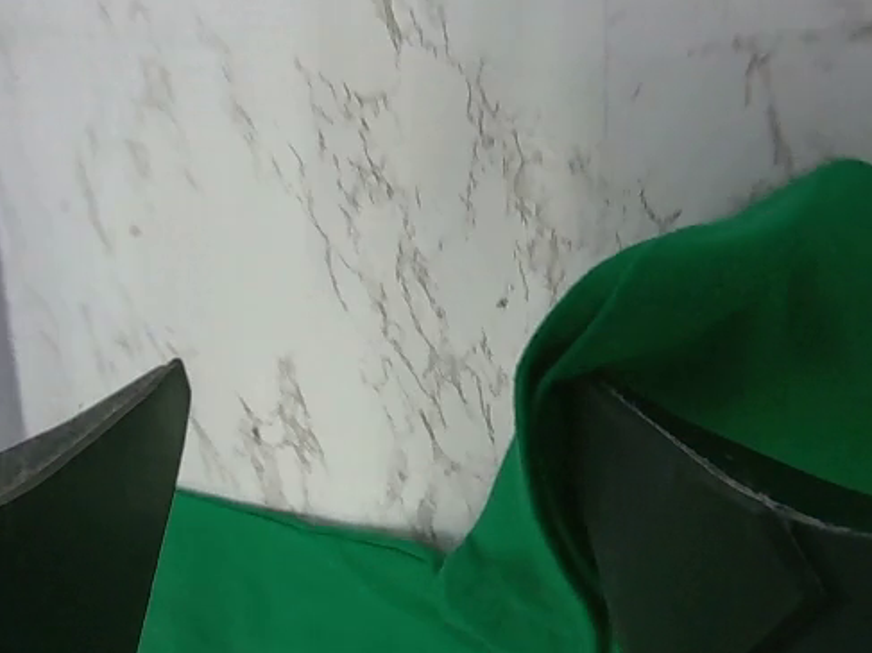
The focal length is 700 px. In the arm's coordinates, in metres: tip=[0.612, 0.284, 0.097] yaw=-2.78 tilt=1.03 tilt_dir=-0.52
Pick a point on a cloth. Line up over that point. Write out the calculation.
Cloth: pixel (790, 326)
Going straight down, the gripper lands at: (563, 332)
Gap right in the image ≈ 0.061 m
Gap up in the image ≈ 0.012 m
Image right, in the arm's axes = (cos(yaw), sin(yaw)) = (cos(-2.78), sin(-2.78)) = (-0.935, -0.354)
Image up, in the arm's axes = (-sin(yaw), cos(yaw)) = (0.354, -0.935)
Move = gap right × image right + gap up × image up = 0.061 × (-0.935, -0.354) + 0.012 × (0.354, -0.935) = (-0.053, -0.033) m
Goal = tip + move = (0.612, 0.284) + (-0.053, -0.033) = (0.559, 0.251) m
Distance to move = √((-0.053)² + (-0.033)²) = 0.062 m
Lined up before moving (within 0.02 m)? 0.062 ≥ 0.02, so no
